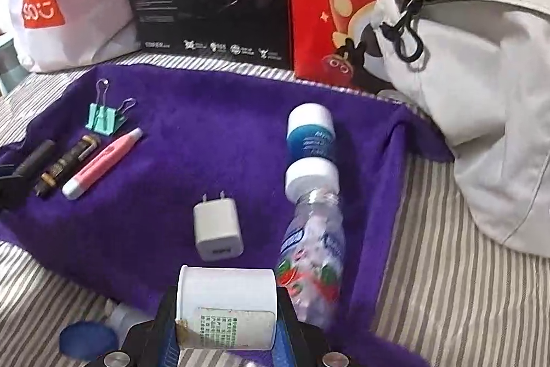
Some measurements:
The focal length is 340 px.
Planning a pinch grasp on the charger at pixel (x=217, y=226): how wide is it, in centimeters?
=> About 2.7 centimeters.
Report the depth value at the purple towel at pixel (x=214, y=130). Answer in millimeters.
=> 292 millimeters.
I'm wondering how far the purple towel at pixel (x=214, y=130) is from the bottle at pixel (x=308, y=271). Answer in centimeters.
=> Straight line: 17.2 centimeters.
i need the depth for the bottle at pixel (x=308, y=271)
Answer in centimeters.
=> I'd say 16.3 centimeters.
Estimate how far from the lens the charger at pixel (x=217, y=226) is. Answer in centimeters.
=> Close to 20.2 centimeters.
